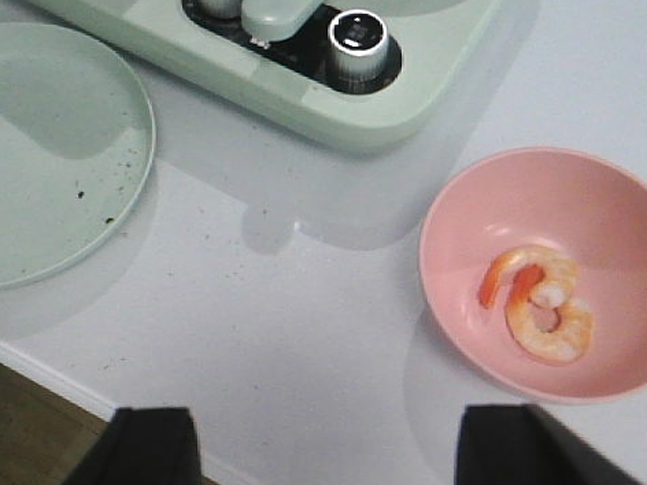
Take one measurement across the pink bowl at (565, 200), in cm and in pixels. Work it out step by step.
True size ≈ 12.3 cm
Opposite edges: (474, 361), (646, 189)
Size in the image = √((646 - 474)² + (361 - 189)²) = 243 px
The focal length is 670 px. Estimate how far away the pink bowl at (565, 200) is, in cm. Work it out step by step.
Depth = focal length × true size / size in the image = 670 × 12.3 / 243 = 33.9 cm
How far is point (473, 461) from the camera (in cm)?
10.2
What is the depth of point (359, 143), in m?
0.373
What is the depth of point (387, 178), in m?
0.413
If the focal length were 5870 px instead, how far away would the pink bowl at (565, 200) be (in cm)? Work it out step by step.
Depth = focal length × true size / size in the image = 5870 × 12.3 / 243 = 297.1 cm
